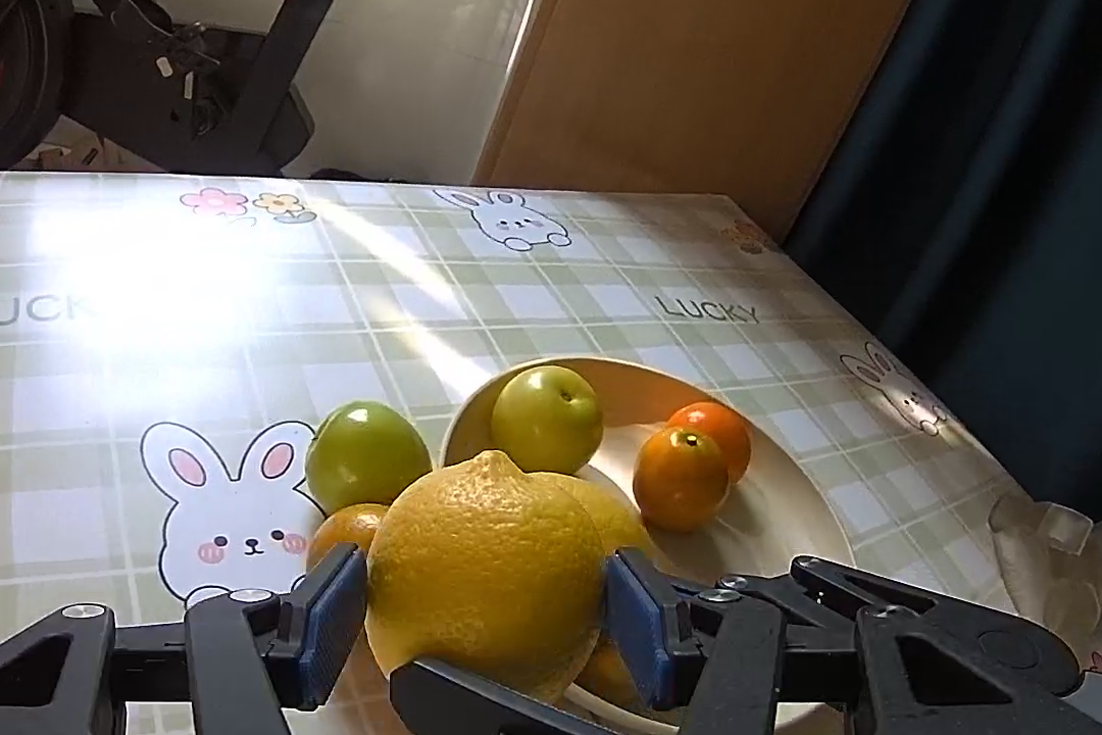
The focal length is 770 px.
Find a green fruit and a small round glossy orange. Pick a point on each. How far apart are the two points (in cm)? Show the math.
Green fruit: pixel (364, 454), depth ≈ 25.7 cm
Small round glossy orange: pixel (682, 477), depth ≈ 29.9 cm
Gap in the image plane ≈ 12.1 cm
Depth gap = 29.9 - 25.7 = 4.2 cm
Total distance = sqrt(gap in the image plane^2 + depth gap^2) = sqrt(12.1^2 + 4.2^2) = 12.8 cm
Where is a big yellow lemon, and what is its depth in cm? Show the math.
Pixel: (484, 559)
Edges: (369, 551), (601, 588)
Size in pixels = sqrt((601 - 369)^2 + (588 - 551)^2) = 235 px
Actual size ≈ 4.4 cm
Depth = focal length * actual size / size in pixels = 770 * 4.4 / 235 = 14.4 cm
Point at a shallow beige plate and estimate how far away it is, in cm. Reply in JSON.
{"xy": [772, 519], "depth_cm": 34.0}
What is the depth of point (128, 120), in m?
0.992
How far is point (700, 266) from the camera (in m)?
0.547
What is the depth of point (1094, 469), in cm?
44.2
